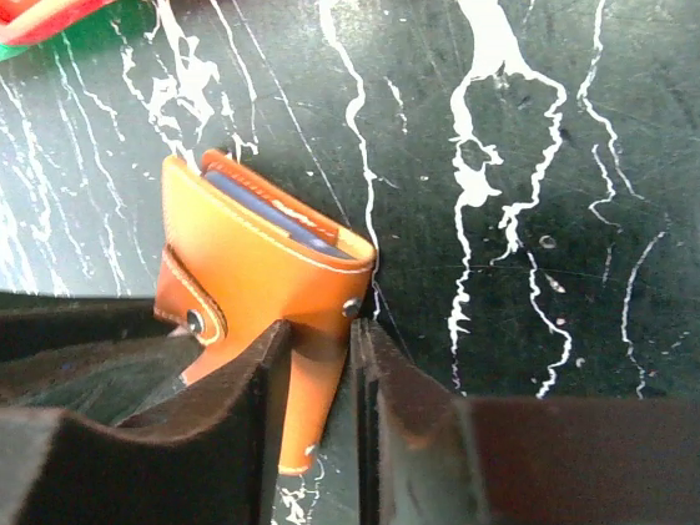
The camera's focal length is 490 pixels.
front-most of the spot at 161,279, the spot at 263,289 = The spot at 263,289
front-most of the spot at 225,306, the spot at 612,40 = The spot at 612,40
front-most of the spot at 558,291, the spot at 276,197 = The spot at 558,291
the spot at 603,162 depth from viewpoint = 0.10 metres
